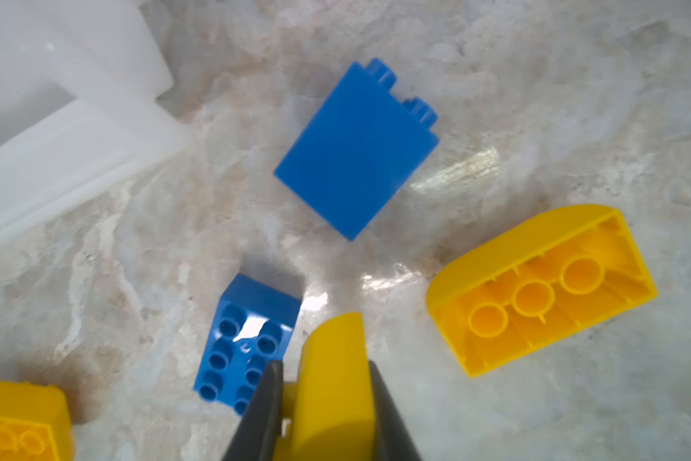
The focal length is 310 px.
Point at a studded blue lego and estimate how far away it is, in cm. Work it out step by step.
Pixel: (247, 341)
Edge pixels: (209, 334), (282, 359)
Apparent size = √((282 − 209)² + (359 − 334)²) = 77 px
Real size ≈ 3.2 cm
Depth = focal length × real size / apparent size = 310 × 3.2 / 77 = 12.9 cm
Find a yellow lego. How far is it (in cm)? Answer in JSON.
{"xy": [331, 356], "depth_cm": 8.4}
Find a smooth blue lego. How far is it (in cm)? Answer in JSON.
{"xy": [357, 149], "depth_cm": 9.0}
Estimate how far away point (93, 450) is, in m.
0.182
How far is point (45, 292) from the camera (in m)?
0.158
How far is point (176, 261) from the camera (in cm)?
14.5
